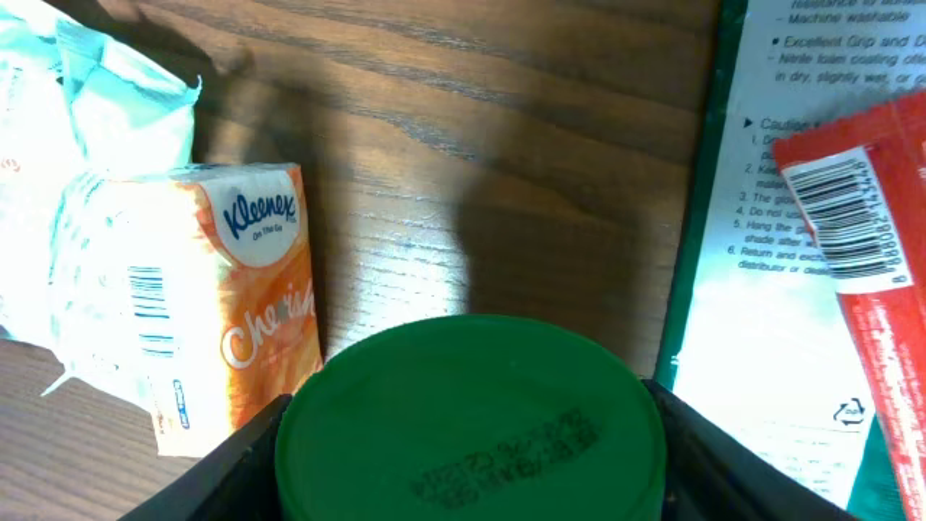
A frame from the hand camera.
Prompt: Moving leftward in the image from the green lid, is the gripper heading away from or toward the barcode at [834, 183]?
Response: away from

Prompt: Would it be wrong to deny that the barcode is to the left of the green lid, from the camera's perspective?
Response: no

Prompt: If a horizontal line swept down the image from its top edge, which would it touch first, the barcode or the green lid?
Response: the barcode

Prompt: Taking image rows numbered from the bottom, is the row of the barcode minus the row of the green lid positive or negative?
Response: positive

